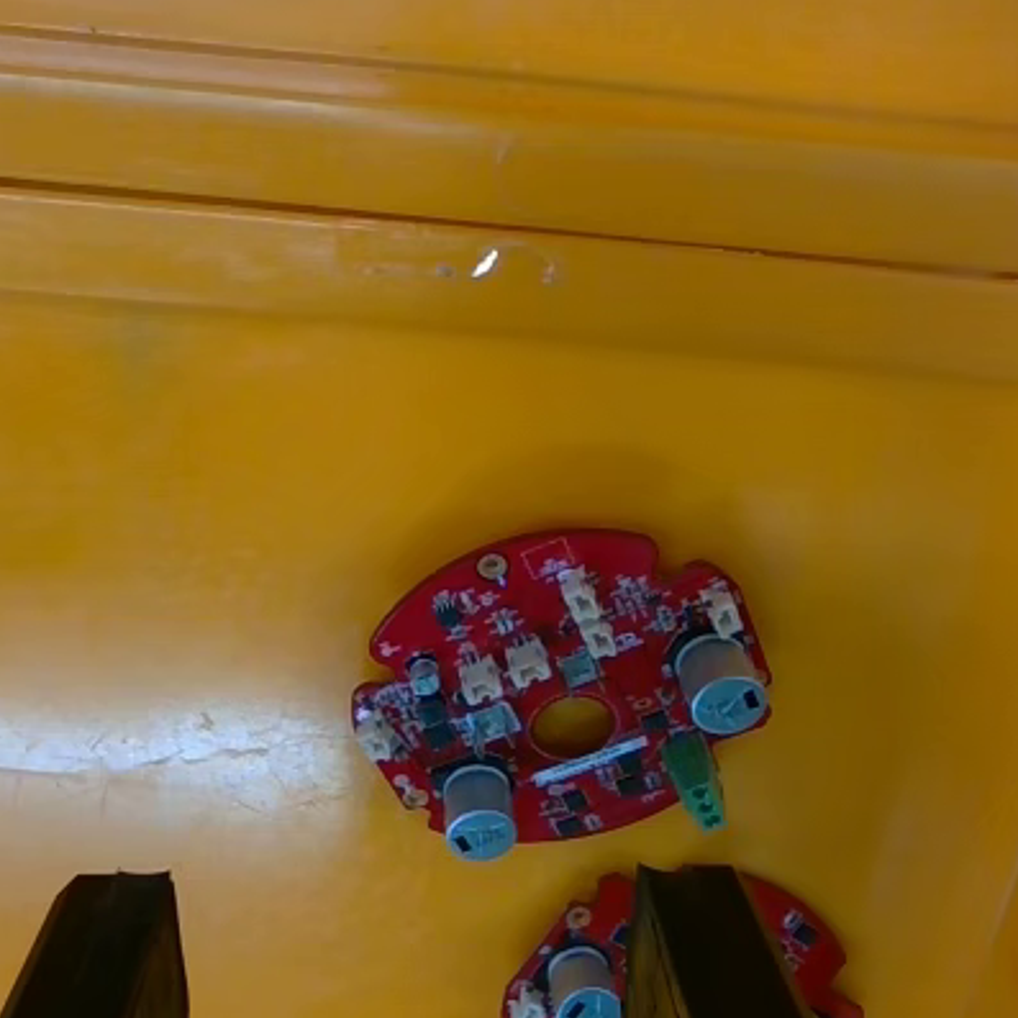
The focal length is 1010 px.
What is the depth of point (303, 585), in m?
0.23
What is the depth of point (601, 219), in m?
0.14
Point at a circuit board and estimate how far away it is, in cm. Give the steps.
Location: (475, 660)
Endpoints: (354, 728), (758, 642)
Apparent size = sqrt((758 - 354)^2 + (728 - 642)^2) = 413 px
Physical size: about 9.2 cm
Distance = focal length * physical size / apparent size = 1010 * 9.2 / 413 = 22.5 cm
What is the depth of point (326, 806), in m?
0.25
